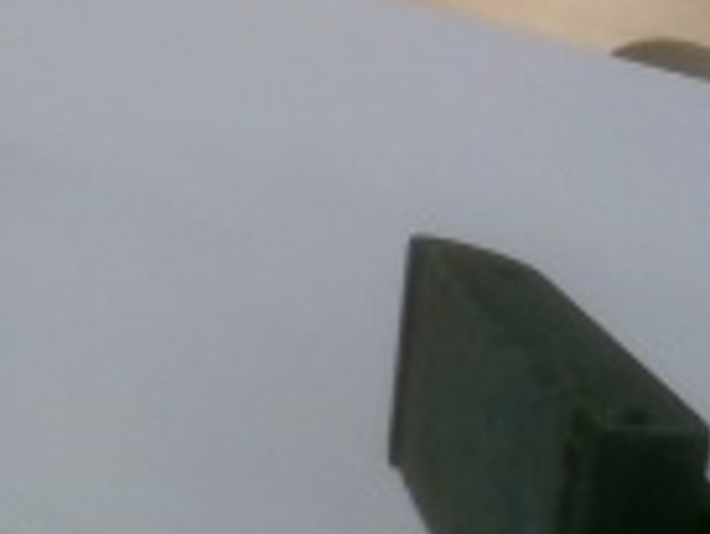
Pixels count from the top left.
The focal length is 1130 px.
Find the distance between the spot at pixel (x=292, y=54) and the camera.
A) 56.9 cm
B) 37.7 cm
B) 37.7 cm
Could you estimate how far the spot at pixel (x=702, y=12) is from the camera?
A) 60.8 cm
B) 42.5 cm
B) 42.5 cm
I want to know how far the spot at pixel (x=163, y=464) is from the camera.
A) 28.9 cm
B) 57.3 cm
A) 28.9 cm
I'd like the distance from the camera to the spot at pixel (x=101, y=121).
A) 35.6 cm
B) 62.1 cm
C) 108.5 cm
A) 35.6 cm
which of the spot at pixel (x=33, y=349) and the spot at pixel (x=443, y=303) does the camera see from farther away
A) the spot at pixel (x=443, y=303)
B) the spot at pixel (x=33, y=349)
B) the spot at pixel (x=33, y=349)
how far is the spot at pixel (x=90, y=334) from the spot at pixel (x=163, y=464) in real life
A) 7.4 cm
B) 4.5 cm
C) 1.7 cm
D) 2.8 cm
B) 4.5 cm
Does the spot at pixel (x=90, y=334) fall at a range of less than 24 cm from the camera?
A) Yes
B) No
B) No
